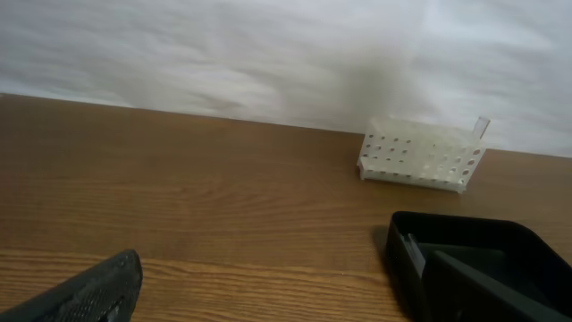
**Is the gripper currently to the right of the rack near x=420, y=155, so that it must move left?**
no

**How deep is the rack relative to the fingertips, in the gripper's pointing direction?**
about 357 millimetres

